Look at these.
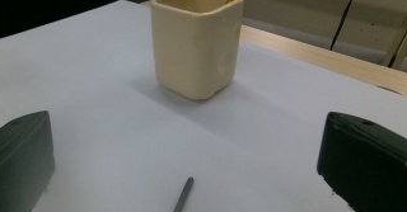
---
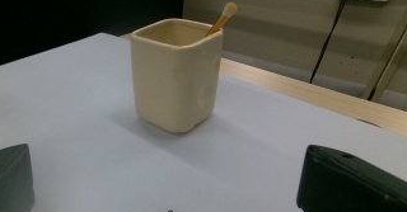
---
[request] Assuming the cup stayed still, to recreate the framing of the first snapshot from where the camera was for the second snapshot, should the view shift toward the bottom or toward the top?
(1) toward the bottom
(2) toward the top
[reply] (1)
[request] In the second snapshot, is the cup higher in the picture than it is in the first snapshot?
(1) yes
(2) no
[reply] (2)
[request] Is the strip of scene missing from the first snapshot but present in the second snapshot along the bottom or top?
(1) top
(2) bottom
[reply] (1)
